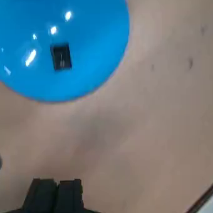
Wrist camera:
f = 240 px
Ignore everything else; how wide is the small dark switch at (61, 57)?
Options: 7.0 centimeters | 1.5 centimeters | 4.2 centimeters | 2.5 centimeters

1.5 centimeters

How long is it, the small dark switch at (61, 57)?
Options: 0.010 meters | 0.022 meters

0.022 meters

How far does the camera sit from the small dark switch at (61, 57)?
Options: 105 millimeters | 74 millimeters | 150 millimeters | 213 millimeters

213 millimeters

